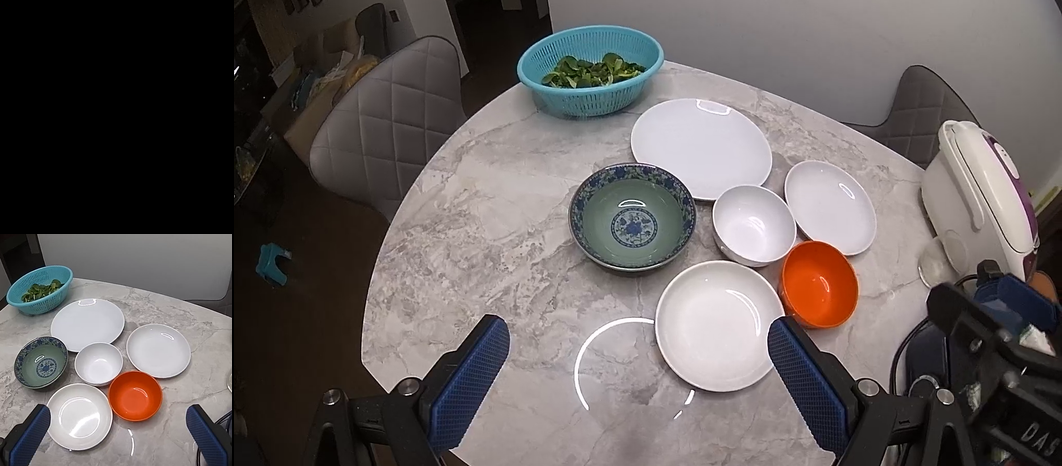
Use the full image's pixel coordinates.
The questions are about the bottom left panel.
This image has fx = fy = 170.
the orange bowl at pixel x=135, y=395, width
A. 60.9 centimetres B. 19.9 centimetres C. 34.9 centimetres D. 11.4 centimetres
D
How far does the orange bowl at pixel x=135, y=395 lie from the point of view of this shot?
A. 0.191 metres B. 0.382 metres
B
